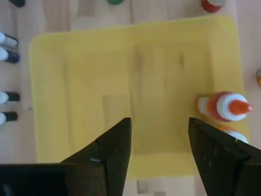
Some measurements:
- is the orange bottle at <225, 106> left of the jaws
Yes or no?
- No.
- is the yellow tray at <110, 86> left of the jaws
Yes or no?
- Yes.
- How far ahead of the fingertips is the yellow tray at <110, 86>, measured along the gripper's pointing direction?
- Approximately 17.1 centimeters.
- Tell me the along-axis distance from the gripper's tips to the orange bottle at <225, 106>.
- Close to 6.5 centimeters.
